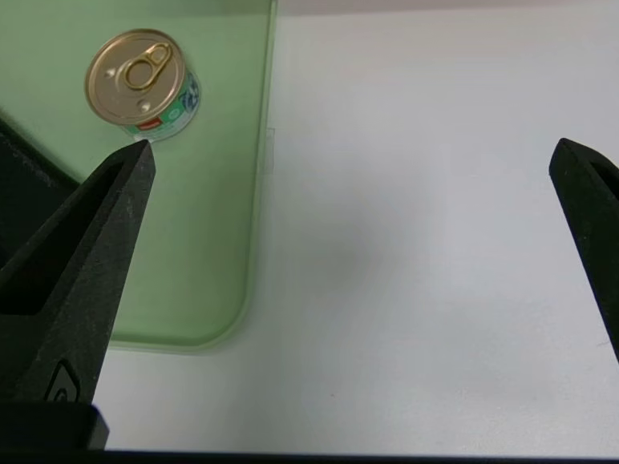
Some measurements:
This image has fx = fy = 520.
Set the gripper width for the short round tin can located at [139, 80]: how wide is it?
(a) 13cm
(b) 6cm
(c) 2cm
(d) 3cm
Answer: b
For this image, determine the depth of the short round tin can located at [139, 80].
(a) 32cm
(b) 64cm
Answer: a
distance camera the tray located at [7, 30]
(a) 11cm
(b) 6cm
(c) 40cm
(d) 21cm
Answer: c
